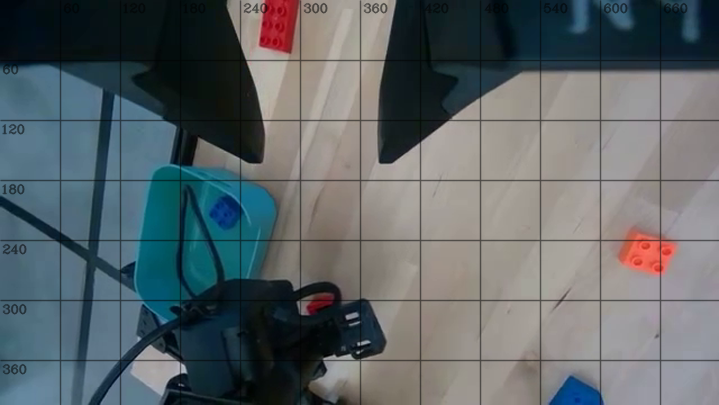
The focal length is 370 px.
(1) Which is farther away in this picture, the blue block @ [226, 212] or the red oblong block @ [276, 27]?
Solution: The blue block
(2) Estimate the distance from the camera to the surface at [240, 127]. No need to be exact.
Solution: 0.09 meters
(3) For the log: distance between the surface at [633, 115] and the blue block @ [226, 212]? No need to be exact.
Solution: 0.45 meters
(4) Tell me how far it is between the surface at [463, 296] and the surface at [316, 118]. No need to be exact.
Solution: 0.26 meters
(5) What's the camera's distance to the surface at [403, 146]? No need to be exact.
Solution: 0.09 meters
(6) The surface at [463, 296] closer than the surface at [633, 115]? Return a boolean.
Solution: False
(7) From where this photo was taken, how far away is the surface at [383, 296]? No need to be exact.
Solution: 0.45 meters
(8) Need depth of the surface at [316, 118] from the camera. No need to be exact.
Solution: 0.43 meters
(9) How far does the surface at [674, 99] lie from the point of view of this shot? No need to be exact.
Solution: 0.31 meters
